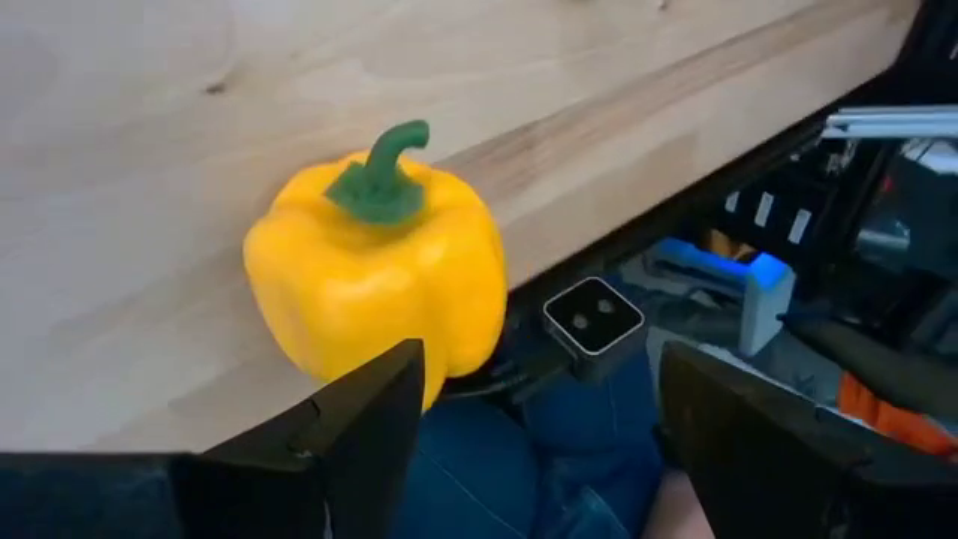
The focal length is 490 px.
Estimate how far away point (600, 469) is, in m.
0.720
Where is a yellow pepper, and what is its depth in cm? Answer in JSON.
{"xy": [374, 270], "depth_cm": 12.9}
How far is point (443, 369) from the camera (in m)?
0.156
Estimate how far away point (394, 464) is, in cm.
9.1
